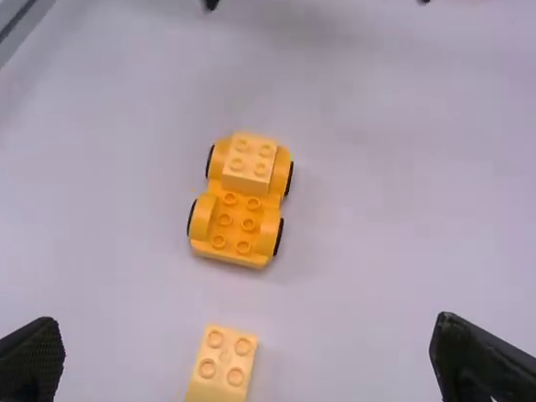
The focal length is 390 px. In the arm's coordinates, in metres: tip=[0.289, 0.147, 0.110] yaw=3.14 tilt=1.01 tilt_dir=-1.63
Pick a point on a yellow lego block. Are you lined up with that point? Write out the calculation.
Yellow lego block: at (217, 392)
Where the gripper would land if lowered vertically: (226, 388)
Error right in the picture ≈ -0.005 m
Error up in the picture ≈ -0.002 m
Picture right, in the arm's axes = (cos(yaw), sin(yaw)) = (cos(3.14), sin(3.14)) = (-1.000, 0.002)
Picture up, in the arm's axes = (-sin(yaw), cos(yaw)) = (-0.002, -1.000)
Move = error right × picture right + error up × picture up = -0.005 × (-1.000, 0.002) + (-0.002) × (-0.002, -1.000) = (0.005, 0.002) m
New position = tip + move = (0.289, 0.147) + (0.005, 0.002) = (0.294, 0.149) m
Distance to move = √(0.005² + 0.002²) = 0.005 m
Lined up (within 0.02 m)? 0.005 < 0.02, so yes
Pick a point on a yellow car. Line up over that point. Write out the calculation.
Yellow car: at (234, 222)
Where the gripper would land if lowered vertically: (226, 388)
Error right in the picture ≈ 0.003 m
Error up in the picture ≈ 0.099 m
Picture right, in the arm's axes = (cos(yaw), sin(yaw)) = (cos(3.14), sin(3.14)) = (-1.000, 0.002)
Picture up, in the arm's axes = (-sin(yaw), cos(yaw)) = (-0.002, -1.000)
Move = error right × picture right + error up × picture up = 0.003 × (-1.000, 0.002) + 0.099 × (-0.002, -1.000) = (-0.003, -0.099) m
New position = tip + move = (0.289, 0.147) + (-0.003, -0.099) = (0.286, 0.048) m
Distance to move = √((-0.003)² + (-0.099)²) = 0.099 m
Lined up already (within 0.02 m)? 0.099 ≥ 0.02, so no
